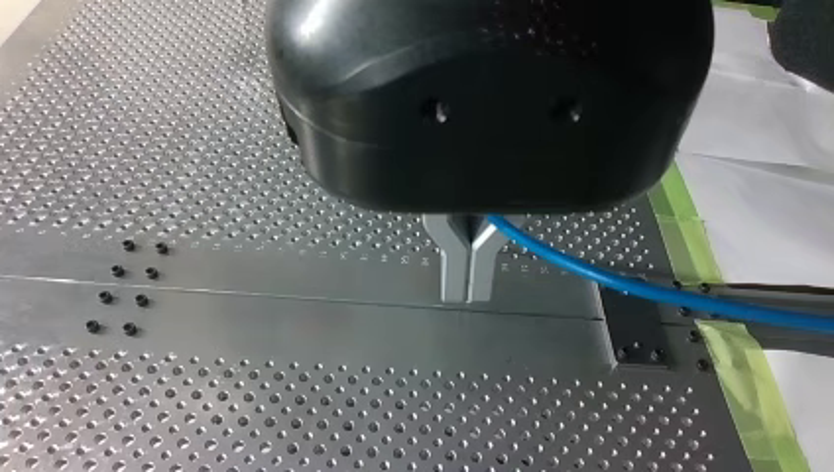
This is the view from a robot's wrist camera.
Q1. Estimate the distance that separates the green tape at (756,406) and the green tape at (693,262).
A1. 16.2 centimetres

